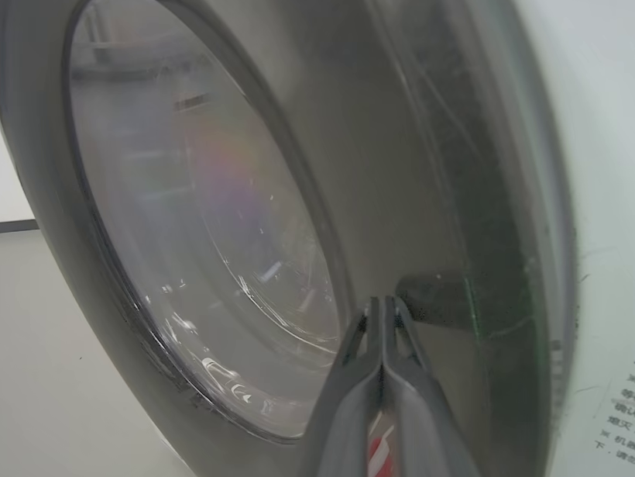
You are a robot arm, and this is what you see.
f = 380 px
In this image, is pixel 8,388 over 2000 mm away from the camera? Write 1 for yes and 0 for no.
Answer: 0
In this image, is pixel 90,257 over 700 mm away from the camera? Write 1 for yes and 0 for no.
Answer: 0
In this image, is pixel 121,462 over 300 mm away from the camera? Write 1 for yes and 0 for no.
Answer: 1
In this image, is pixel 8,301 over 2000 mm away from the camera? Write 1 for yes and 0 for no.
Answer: 0
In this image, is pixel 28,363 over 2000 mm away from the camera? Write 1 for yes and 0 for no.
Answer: 0
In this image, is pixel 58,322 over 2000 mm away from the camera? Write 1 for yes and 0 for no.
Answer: 0
